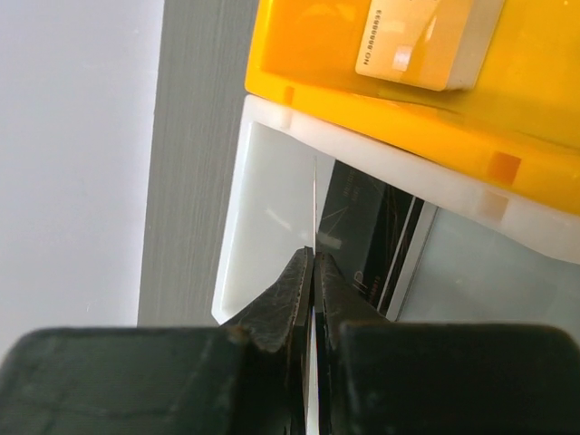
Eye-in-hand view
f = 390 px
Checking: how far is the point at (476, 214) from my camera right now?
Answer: The point at (476, 214) appears at a camera distance of 9.4cm.
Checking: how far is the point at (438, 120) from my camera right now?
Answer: The point at (438, 120) appears at a camera distance of 10.2cm.
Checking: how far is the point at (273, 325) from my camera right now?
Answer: The point at (273, 325) appears at a camera distance of 8.1cm.
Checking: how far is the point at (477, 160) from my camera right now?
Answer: The point at (477, 160) appears at a camera distance of 9.1cm.
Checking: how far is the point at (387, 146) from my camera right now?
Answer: The point at (387, 146) appears at a camera distance of 11.5cm.
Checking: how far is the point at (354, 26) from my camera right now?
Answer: The point at (354, 26) appears at a camera distance of 18.4cm.
